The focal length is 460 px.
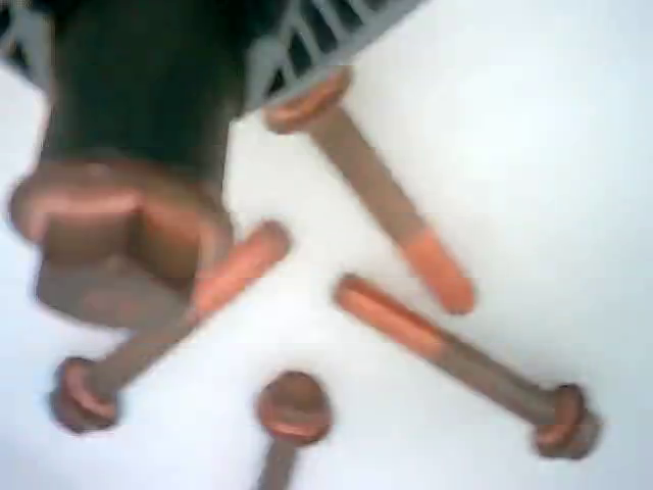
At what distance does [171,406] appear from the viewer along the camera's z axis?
0.19 meters

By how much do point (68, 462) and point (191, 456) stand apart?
0.04m

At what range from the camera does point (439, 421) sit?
19.1cm

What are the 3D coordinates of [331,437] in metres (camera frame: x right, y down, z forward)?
(-0.003, 0.078, 0.187)

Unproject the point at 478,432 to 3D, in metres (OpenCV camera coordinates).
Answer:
(0.058, 0.077, 0.190)

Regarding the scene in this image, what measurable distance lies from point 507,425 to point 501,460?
0.56 inches

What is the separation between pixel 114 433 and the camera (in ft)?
0.60

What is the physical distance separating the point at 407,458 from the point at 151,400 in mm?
107

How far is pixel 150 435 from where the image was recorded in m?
0.18

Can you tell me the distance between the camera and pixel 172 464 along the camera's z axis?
0.588 ft

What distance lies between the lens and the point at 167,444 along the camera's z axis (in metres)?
0.18

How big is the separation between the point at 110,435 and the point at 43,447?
0.080 ft

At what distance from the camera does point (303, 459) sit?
0.18m

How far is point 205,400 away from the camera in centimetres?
19.1
